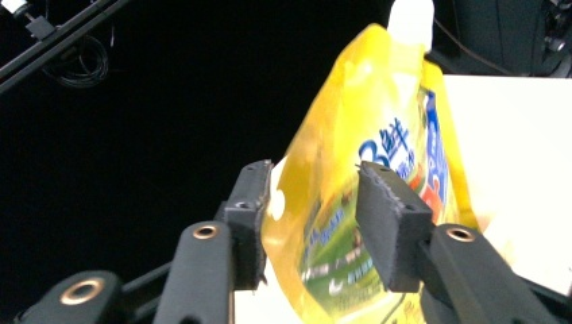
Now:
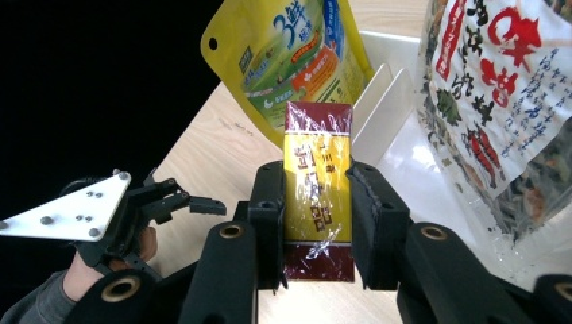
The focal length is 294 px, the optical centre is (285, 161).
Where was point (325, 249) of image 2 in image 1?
out of view
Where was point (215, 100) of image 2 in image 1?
hidden
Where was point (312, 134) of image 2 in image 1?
out of view
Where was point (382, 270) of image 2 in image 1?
on the gripper
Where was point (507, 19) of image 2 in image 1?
out of view
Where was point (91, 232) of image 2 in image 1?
out of view
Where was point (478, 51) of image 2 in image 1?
out of view
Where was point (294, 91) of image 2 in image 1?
hidden
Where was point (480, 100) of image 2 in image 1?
out of view
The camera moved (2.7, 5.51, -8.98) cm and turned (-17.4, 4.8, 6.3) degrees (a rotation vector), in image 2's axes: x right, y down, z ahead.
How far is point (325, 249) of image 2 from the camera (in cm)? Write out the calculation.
Same point in image 1: out of view, so can't triangulate
Depth ≈ 9.4 cm
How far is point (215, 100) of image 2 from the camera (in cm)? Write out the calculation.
Same point in image 1: hidden, so can't triangulate
Depth ≈ 52.7 cm
